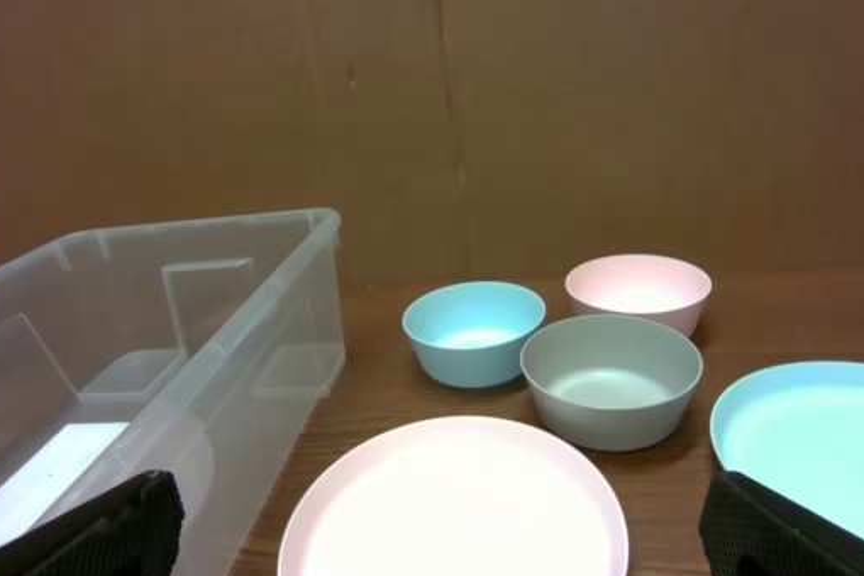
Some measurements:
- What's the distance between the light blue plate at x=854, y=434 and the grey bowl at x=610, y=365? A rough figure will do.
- Best guess: 16 cm.
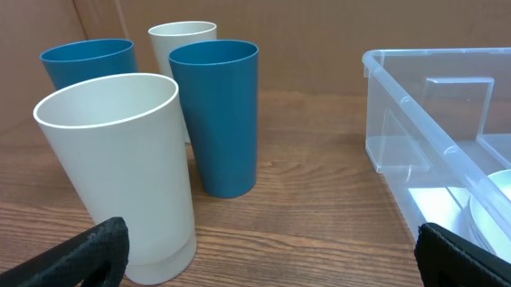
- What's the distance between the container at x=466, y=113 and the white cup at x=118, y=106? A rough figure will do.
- Best guess: 44 cm.
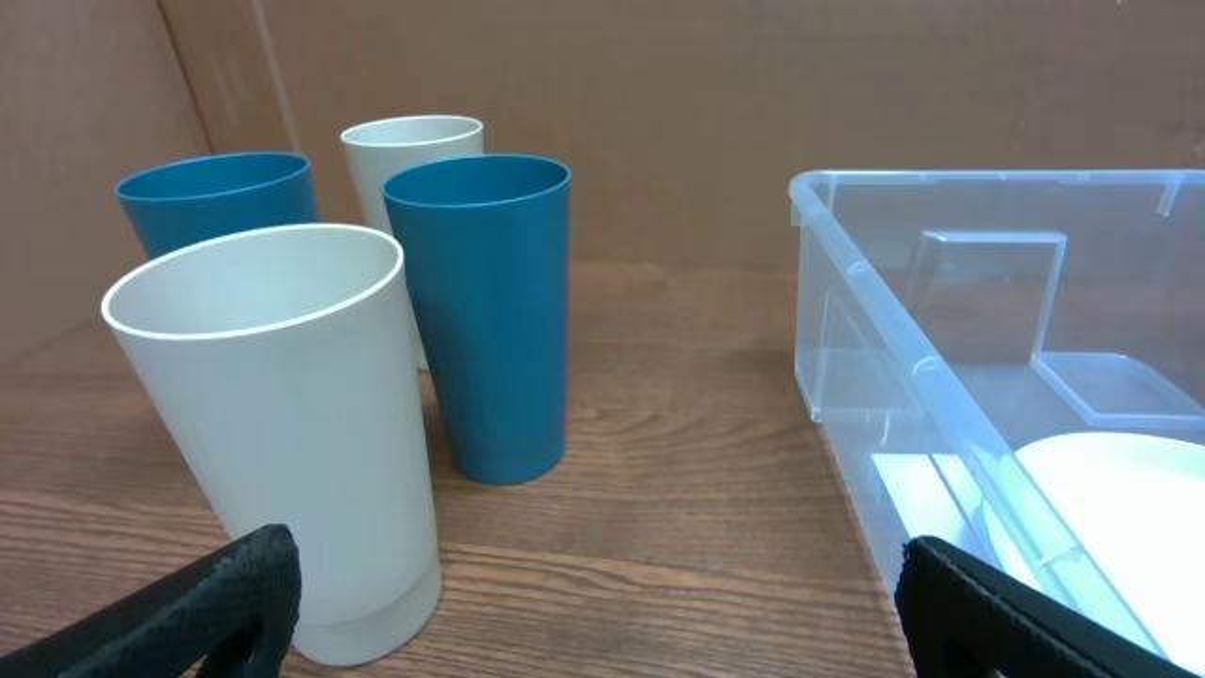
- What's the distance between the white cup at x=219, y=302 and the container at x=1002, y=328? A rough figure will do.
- Best guess: 46 cm.
